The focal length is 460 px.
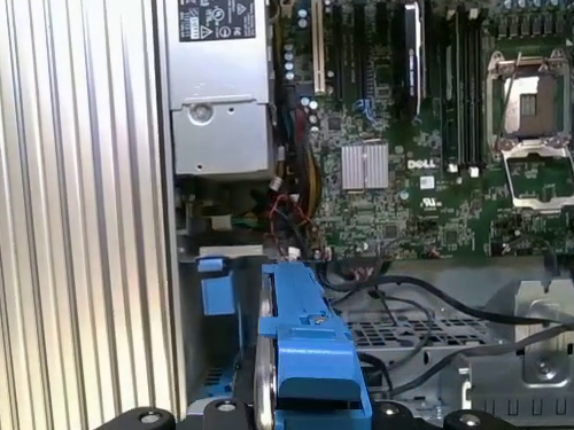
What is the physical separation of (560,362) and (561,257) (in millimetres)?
135

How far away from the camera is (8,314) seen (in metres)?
0.480

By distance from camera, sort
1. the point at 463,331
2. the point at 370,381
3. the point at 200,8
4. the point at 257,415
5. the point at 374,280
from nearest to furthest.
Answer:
the point at 257,415
the point at 200,8
the point at 370,381
the point at 463,331
the point at 374,280

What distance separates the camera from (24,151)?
1.566ft

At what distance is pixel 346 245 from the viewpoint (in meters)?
0.455

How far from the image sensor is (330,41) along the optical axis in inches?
17.61

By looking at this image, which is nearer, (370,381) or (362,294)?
(370,381)

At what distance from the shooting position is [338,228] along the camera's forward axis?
0.455 metres

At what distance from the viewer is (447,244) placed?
45.6cm

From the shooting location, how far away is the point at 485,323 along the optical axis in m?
0.412

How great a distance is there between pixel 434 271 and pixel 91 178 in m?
0.369

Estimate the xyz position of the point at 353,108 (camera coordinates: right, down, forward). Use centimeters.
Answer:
(6.3, -10.3, 45.1)

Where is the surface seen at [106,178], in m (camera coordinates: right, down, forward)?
(-0.192, -0.039, 0.475)

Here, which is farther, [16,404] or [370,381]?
[16,404]

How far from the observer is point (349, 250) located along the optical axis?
455 mm

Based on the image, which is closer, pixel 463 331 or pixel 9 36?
pixel 463 331

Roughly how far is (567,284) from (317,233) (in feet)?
0.706

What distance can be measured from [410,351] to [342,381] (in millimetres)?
298

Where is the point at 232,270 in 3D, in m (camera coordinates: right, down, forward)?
(-0.039, 0.039, 0.322)

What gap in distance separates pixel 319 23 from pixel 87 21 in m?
0.240

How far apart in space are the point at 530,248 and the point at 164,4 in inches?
15.57

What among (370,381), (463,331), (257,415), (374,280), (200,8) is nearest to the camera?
(257,415)

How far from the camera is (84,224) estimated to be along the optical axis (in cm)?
47.8
